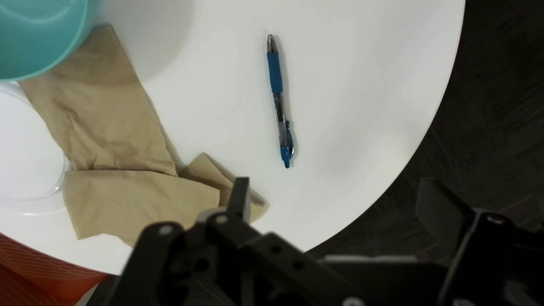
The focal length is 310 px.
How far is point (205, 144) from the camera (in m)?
0.345
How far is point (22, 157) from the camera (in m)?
0.341
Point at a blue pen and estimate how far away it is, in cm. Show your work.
Pixel: (278, 101)
Edges: (269, 34), (289, 166)
Span in pixels = √((289 - 269)² + (166 - 34)²) = 134 px
Real span ≈ 14.4 cm
Distance from the camera = focal length · real span / span in pixels = 310 · 14.4 / 134 = 33.3 cm
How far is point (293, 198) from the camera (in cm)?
38.5
